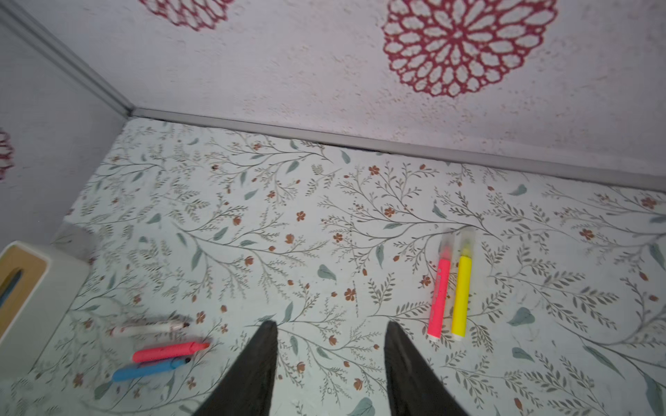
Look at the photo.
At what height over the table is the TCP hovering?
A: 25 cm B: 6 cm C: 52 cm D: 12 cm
A
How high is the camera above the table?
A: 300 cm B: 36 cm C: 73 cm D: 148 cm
B
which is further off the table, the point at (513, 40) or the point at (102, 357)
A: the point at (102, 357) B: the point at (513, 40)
B
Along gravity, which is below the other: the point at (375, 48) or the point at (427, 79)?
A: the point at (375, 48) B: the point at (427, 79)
B
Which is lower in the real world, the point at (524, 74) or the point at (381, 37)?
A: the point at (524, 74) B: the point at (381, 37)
A
